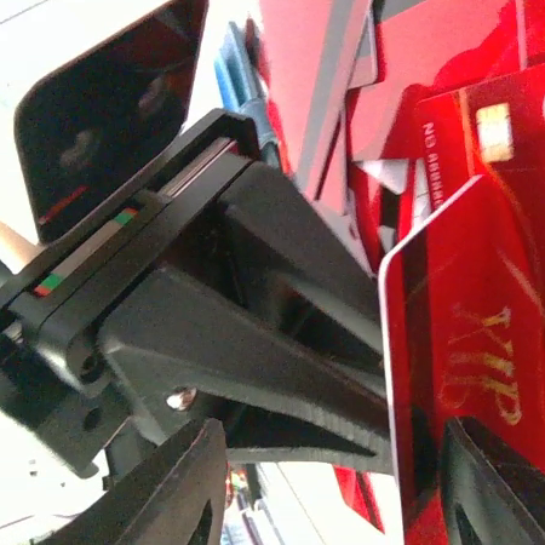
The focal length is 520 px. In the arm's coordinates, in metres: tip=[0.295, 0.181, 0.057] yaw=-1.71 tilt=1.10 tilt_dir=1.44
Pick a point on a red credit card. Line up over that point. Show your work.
Red credit card: pixel (525, 127)
Going straight down, the gripper lands at: (526, 371)
Error right in the image ≈ -0.011 m
Error up in the image ≈ 0.050 m
Image right, in the arm's axes = (cos(yaw), sin(yaw)) = (cos(-1.71), sin(-1.71)) = (-0.139, -0.990)
Image up, in the arm's axes = (-sin(yaw), cos(yaw)) = (0.990, -0.139)
Move = error right × image right + error up × image up = -0.011 × (-0.139, -0.990) + 0.050 × (0.990, -0.139) = (0.051, 0.004) m
New position = tip + move = (0.295, 0.181) + (0.051, 0.004) = (0.346, 0.185) m
Length of the move = √(0.051² + 0.004²) = 0.051 m
Already lined up (within 0.02 m)? 0.051 ≥ 0.02, so no
